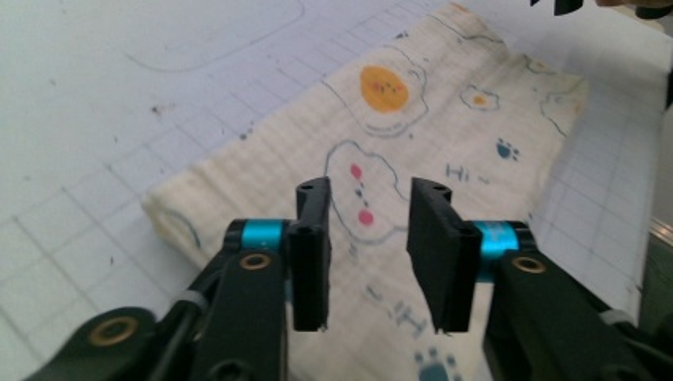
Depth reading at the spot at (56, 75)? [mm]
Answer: 190 mm
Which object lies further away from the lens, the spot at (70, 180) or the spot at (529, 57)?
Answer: the spot at (529, 57)
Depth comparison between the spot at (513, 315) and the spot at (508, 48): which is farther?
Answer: the spot at (508, 48)
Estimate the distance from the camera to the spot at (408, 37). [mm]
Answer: 258 mm
